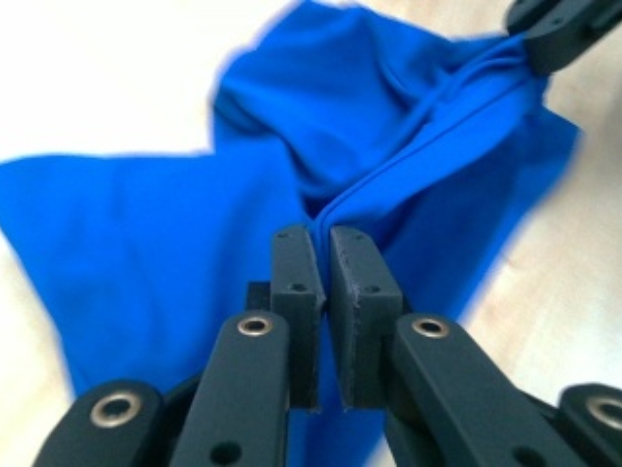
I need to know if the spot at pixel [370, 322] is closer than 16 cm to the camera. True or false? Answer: true
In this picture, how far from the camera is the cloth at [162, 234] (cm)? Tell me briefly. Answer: 17.5 cm.
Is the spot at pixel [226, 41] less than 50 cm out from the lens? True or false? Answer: true
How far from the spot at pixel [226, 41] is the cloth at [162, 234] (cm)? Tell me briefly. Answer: It's about 17.5 cm.
